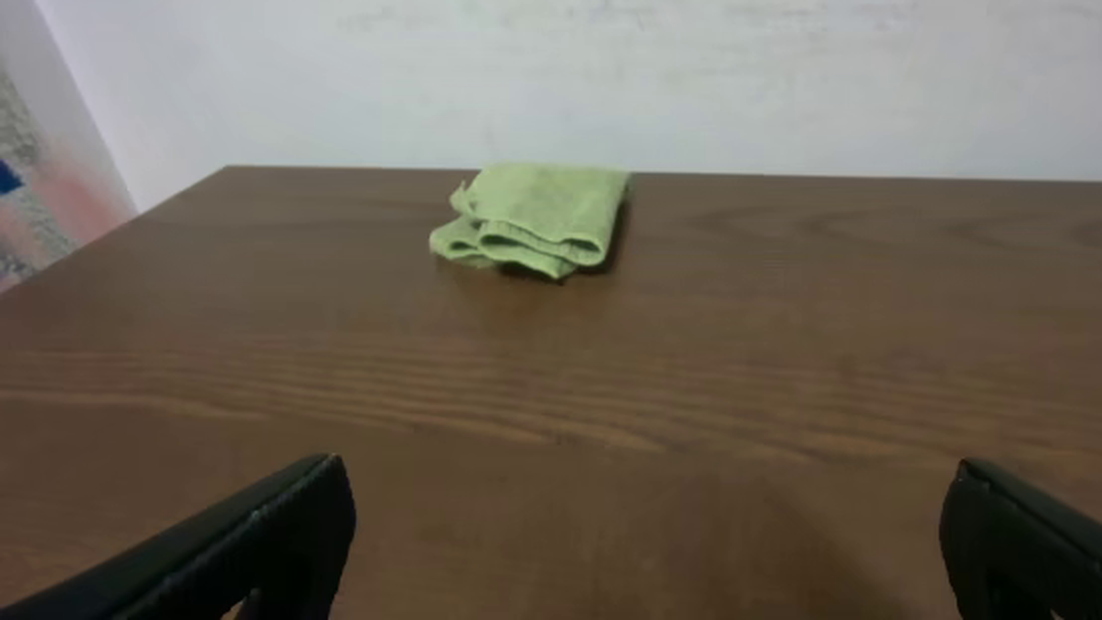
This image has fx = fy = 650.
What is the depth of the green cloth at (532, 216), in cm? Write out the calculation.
Physical span ≈ 12.3 cm
Endpoints: (453, 205), (610, 227)
Apparent span = sqrt((610 - 453)^2 + (227 - 205)^2) = 159 px
Distance from the camera = focal length * physical span / apparent span = 650 * 12.3 / 159 = 50.3 cm
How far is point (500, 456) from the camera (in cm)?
32.8
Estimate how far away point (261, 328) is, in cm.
43.4
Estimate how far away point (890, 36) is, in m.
0.56
